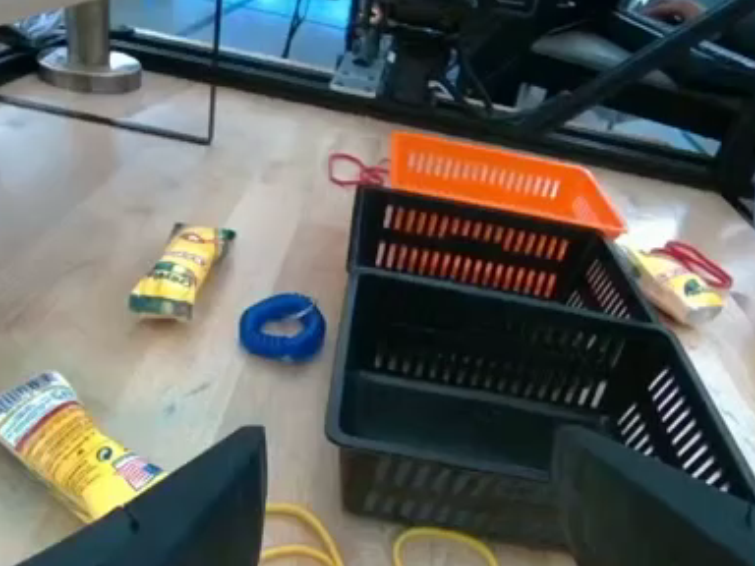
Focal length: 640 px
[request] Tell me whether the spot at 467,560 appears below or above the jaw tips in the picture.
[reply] below
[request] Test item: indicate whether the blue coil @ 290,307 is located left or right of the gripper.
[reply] left
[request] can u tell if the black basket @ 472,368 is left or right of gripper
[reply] right
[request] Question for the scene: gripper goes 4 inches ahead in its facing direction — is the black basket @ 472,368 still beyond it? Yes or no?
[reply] yes
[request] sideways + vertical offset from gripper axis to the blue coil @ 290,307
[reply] left 4.3 centimetres, down 4.9 centimetres
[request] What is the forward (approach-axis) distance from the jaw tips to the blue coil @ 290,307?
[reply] 23.8 centimetres
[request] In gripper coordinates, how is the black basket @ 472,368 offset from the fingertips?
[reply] right 4.9 centimetres, down 6.5 centimetres, forward 19.0 centimetres
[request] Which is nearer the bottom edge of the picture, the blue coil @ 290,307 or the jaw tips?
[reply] the jaw tips
